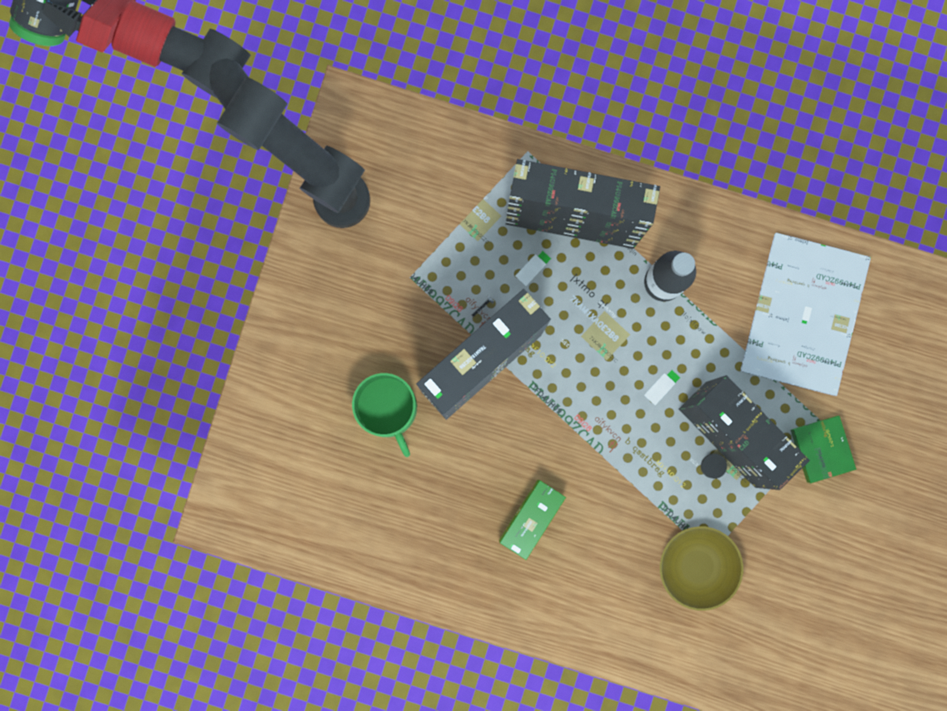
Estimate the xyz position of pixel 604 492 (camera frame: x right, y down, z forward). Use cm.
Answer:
(19.6, 20.5, 245.9)

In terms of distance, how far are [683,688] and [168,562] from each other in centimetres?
125.7

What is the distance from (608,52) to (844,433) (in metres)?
1.210

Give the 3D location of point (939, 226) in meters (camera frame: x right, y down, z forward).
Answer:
(0.947, -0.262, 3.340)

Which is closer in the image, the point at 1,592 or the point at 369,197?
the point at 369,197

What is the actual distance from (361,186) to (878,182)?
4.391 ft

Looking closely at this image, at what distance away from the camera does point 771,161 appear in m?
3.347

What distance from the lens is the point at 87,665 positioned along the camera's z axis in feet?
10.754

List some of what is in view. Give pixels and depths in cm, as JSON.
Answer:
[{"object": "bowl", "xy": [701, 568], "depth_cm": 244.7}]

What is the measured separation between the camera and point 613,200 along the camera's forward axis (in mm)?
2214

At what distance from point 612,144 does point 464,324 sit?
39.36 inches

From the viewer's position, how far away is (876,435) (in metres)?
2.465

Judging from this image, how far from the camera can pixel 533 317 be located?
7.121 ft

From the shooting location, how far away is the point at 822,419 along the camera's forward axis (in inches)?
96.97

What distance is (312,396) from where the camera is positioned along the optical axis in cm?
246.6

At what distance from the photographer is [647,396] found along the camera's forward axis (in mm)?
2467
